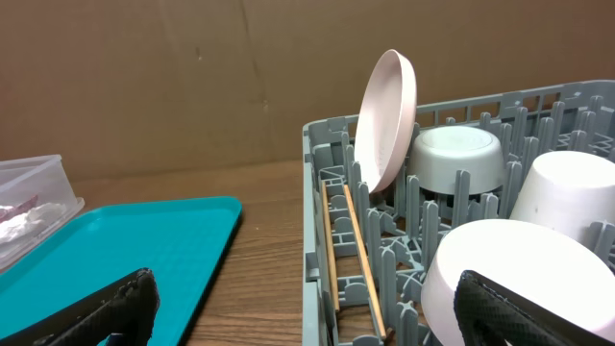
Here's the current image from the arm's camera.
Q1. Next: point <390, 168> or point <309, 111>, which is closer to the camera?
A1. Point <390, 168>

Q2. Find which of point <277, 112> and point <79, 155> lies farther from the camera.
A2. Point <79, 155>

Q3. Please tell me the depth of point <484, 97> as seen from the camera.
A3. 49 centimeters

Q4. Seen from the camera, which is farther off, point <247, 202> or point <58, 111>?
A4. Point <58, 111>

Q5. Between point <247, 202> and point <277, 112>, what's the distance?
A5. 19 centimeters

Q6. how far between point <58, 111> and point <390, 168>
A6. 71 centimeters

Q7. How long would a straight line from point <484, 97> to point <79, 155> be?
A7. 83 centimeters

